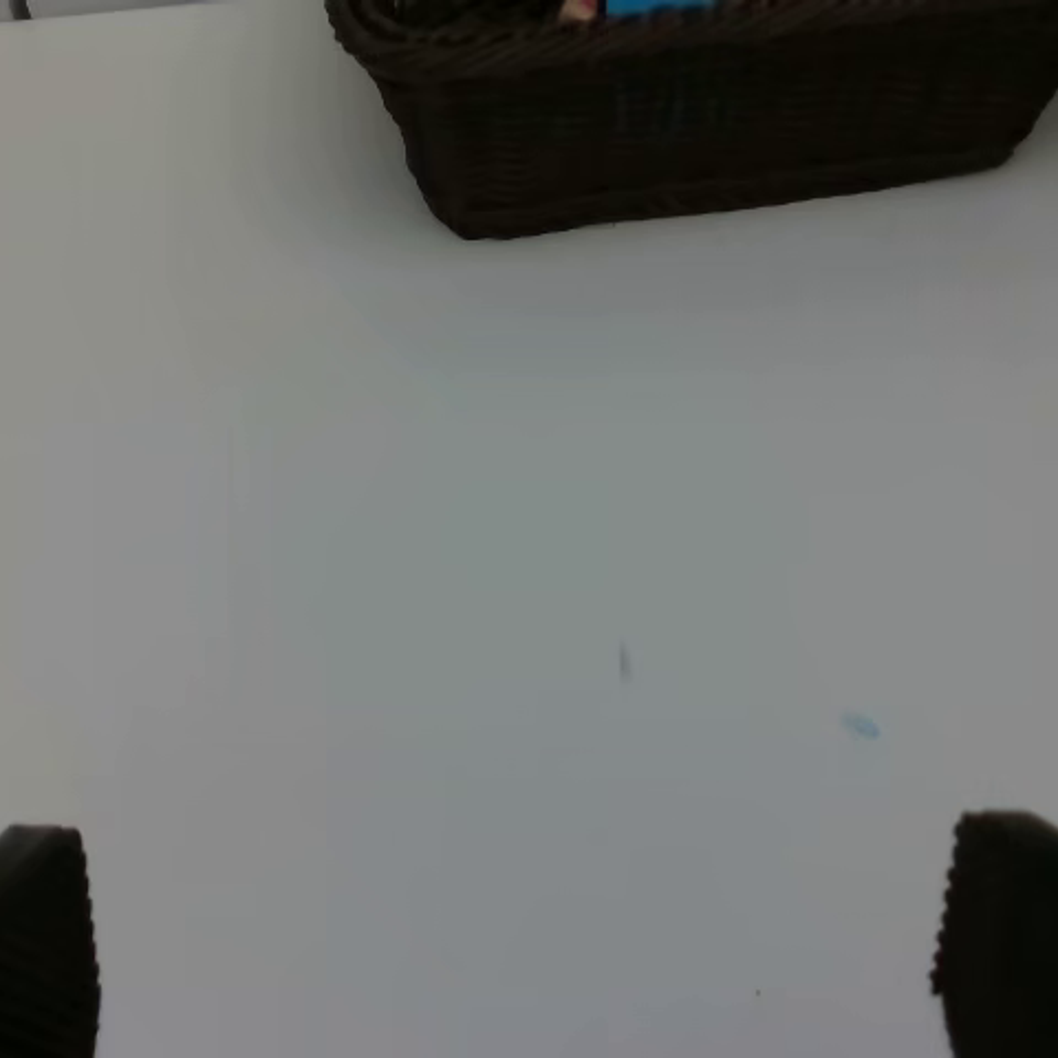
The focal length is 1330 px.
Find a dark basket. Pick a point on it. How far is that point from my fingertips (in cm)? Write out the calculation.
Where the fingertips would meet: pixel (516, 861), depth ≈ 12.4 cm
Dark basket: pixel (732, 133), depth ≈ 46.2 cm
Ahead = object depth - fingertip depth = 46.2 - 12.4 = 33.8 cm
Right of the fingertips ≈ 8.4 cm
Down from the fingertips ≈ -16.8 cm
Total distance = √(ahead² + right² + down²) = √(33.8² + 8.4² + (-16.8)²) = 38.7 cm
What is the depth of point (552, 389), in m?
0.453
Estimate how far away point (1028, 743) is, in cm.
36.0
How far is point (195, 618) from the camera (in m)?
0.402
